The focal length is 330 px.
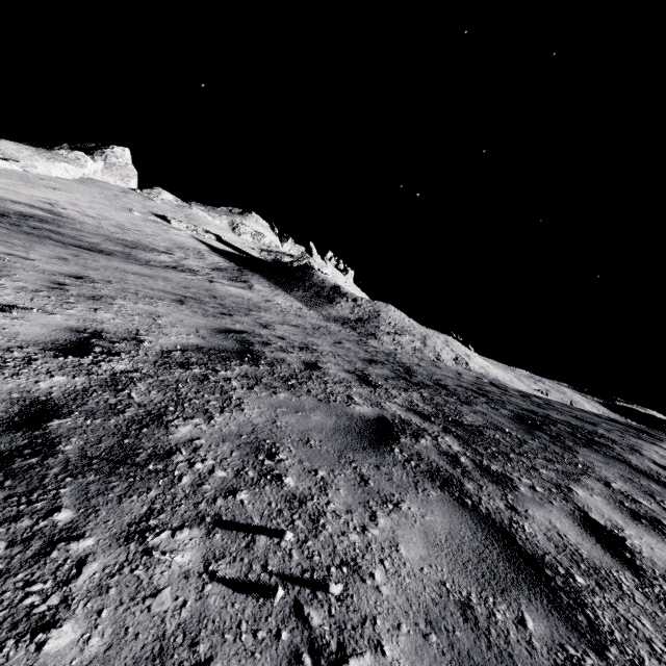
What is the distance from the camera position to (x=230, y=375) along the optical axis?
3.86 metres

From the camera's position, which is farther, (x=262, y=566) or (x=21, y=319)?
(x=21, y=319)

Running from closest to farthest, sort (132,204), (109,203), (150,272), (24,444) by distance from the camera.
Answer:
(24,444)
(150,272)
(109,203)
(132,204)

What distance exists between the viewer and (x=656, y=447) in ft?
22.6

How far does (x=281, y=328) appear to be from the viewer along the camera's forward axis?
10023 millimetres

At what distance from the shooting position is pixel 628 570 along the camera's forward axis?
7.40ft

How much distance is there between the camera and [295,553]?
61.3 inches

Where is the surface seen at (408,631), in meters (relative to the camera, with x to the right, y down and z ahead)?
(0.30, 1.20, 1.33)

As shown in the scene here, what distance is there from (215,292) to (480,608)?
44.9 ft

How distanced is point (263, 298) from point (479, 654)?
18.7 meters

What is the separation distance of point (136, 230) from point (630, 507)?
102 feet

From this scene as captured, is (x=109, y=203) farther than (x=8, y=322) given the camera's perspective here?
Yes

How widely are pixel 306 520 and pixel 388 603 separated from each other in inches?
21.6

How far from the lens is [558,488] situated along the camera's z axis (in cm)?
324

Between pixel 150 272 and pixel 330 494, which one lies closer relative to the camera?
pixel 330 494

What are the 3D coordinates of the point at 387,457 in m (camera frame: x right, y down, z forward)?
(0.47, 1.07, 2.87)

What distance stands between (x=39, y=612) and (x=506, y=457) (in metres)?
4.07

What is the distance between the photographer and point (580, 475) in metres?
3.81

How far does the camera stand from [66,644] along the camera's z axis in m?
0.98

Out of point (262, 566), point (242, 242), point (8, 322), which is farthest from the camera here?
point (242, 242)

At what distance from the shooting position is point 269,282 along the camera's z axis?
26141 mm

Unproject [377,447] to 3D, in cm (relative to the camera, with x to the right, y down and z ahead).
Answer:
(40, 104, 300)

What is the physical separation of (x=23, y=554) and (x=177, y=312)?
5.64 meters
